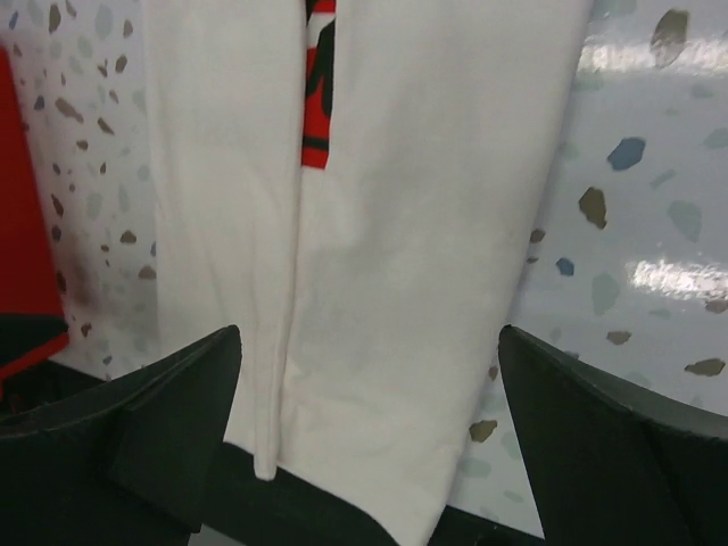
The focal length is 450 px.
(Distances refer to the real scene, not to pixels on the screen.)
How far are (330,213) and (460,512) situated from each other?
0.205 metres

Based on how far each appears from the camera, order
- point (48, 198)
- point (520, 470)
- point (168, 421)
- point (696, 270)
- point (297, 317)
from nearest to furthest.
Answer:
point (168, 421)
point (696, 270)
point (520, 470)
point (297, 317)
point (48, 198)

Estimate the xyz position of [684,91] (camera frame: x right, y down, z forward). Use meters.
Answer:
(0.126, -0.076, 0.179)

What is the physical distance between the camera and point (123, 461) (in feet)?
0.257

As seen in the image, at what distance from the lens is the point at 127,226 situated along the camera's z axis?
1.111ft

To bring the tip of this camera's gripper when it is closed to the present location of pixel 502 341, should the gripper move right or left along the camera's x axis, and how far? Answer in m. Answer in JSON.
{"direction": "right", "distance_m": 0.044}

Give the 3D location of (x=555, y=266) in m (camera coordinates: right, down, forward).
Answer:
(0.090, -0.007, 0.219)

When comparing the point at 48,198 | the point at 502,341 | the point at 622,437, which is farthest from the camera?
the point at 48,198

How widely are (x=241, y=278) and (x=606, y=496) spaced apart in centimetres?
26.3

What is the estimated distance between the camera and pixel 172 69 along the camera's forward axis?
27.5 cm

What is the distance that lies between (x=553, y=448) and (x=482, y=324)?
5.54 inches

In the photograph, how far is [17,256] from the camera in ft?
1.173

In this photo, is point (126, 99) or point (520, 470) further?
point (126, 99)

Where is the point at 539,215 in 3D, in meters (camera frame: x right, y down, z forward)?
(0.080, -0.031, 0.215)

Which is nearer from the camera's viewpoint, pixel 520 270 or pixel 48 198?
pixel 520 270

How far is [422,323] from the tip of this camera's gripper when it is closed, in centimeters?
11.3

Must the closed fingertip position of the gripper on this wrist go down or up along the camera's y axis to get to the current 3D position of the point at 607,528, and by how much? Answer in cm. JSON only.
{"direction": "down", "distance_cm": 2.7}

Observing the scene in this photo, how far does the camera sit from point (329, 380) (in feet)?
0.980

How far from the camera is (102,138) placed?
32.3cm

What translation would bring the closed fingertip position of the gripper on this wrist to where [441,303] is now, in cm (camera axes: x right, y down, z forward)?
(4.0, -0.5, 10.0)

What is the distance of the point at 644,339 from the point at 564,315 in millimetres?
37

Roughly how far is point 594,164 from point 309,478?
273 millimetres

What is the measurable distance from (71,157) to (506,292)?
1.111ft

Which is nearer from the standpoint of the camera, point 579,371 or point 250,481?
point 579,371

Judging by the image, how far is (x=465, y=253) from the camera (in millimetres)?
234

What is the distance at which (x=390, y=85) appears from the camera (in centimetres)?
22.2

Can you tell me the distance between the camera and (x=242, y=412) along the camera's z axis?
13.40 inches
